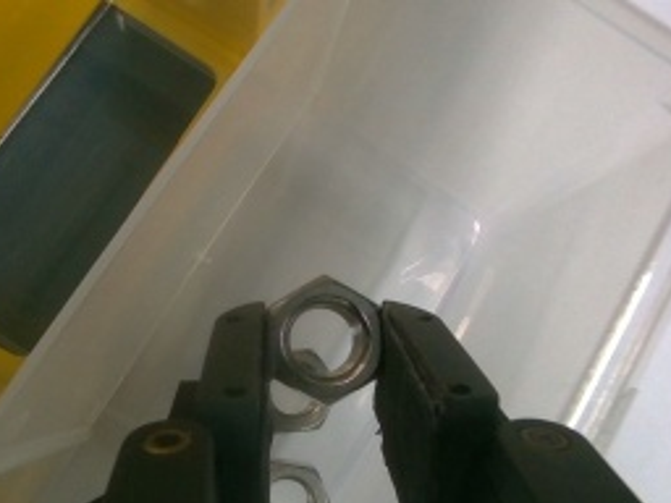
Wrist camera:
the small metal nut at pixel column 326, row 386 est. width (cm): 1.7
